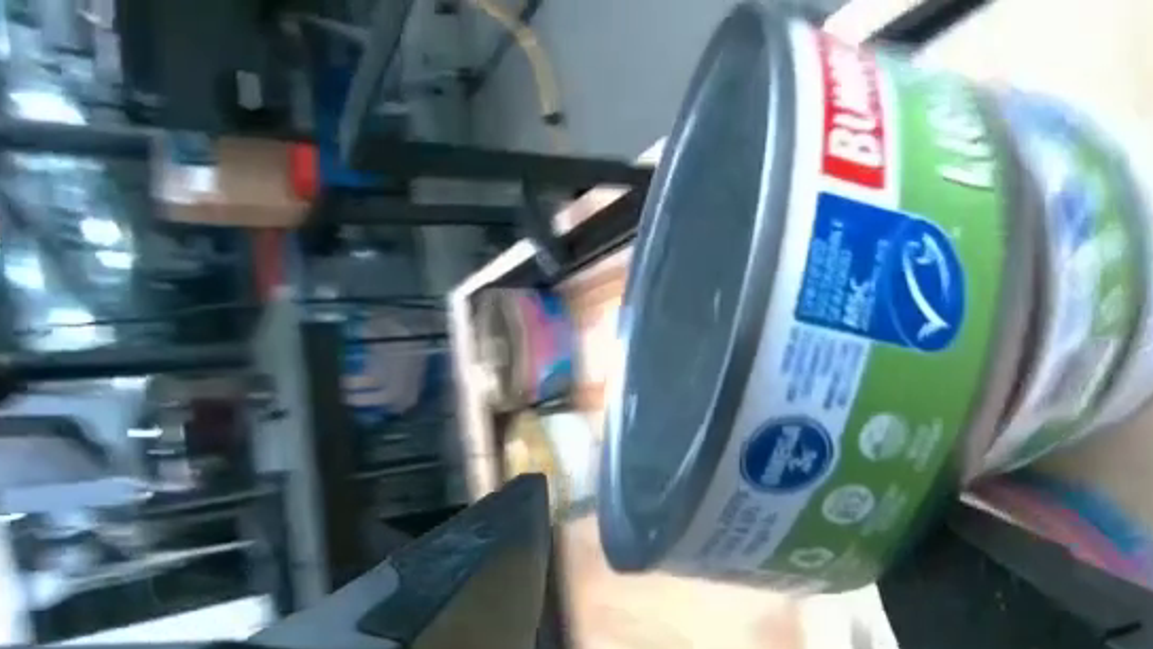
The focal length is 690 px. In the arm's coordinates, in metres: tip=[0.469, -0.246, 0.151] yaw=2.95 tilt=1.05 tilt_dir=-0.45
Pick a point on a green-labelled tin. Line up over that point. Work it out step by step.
Green-labelled tin: pixel (850, 319)
Where the gripper would land: (716, 500)
Offset right in the image: about 0.032 m
Offset up in the image: about 0.030 m
Image right, in the arm's axes = (cos(yaw), sin(yaw)) = (cos(2.95), sin(2.95)) = (-0.982, 0.190)
Image up, in the arm's axes = (-sin(yaw), cos(yaw)) = (-0.190, -0.982)
Move = offset right * image right + offset up * image up = 0.032 * (-0.982, 0.190) + 0.030 * (-0.190, -0.982) = (-0.037, -0.023) m
New position = tip + move = (0.469, -0.246) + (-0.037, -0.023) = (0.432, -0.269) m
Length of the move = sqrt((-0.037)^2 + (-0.023)^2) = 0.044 m
Already lined up (within 0.02 m)? 0.044 >= 0.02, so no
